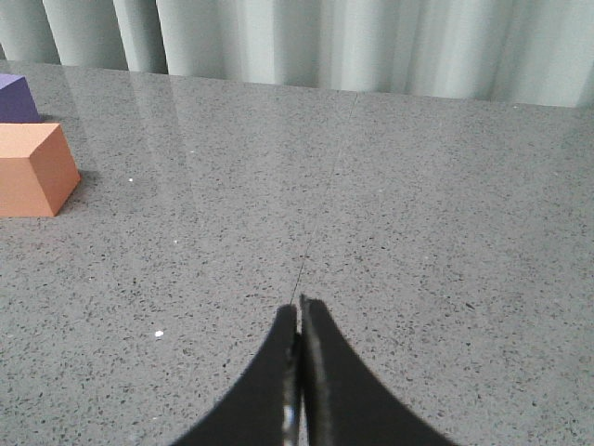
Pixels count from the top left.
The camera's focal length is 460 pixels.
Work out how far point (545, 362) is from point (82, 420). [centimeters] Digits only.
27.8
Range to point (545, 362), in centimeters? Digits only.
28.7
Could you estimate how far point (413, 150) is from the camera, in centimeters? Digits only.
49.4
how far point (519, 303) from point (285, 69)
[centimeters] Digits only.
44.0
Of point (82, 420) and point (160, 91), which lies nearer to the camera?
point (82, 420)
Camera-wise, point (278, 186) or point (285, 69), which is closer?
point (278, 186)
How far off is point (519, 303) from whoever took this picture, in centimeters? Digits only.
32.4
